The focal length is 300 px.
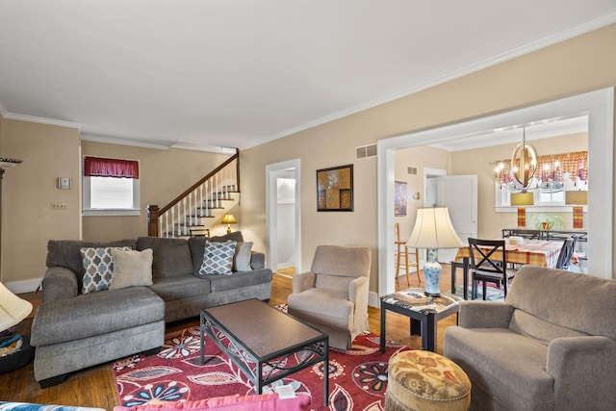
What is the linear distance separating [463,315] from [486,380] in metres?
0.49

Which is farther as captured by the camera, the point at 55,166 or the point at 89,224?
the point at 89,224

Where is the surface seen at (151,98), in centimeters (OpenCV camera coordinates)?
(-195, -133, 371)

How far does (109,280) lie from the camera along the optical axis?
120 inches

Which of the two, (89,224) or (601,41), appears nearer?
(601,41)

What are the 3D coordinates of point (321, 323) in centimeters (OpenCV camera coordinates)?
(13, 110, 277)

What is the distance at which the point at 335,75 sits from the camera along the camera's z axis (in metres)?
3.10

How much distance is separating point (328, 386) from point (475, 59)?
3.06 meters

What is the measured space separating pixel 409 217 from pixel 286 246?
2622 millimetres

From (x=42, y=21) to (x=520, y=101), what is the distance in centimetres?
383

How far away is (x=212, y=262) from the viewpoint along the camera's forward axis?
3805 mm

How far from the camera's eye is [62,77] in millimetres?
3096

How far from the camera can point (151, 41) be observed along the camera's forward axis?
96.3 inches

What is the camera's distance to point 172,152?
6484 mm

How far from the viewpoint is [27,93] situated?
3.54 metres

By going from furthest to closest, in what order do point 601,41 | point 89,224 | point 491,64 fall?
point 89,224, point 491,64, point 601,41

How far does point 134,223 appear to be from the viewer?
600 centimetres

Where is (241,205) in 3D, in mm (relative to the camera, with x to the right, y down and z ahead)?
(-1490, 0, 6641)

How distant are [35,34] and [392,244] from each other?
393 centimetres

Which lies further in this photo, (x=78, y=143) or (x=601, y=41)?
(x=78, y=143)

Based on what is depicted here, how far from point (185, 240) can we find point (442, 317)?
128 inches

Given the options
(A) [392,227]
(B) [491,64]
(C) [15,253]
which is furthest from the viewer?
(C) [15,253]

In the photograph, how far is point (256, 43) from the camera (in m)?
2.49
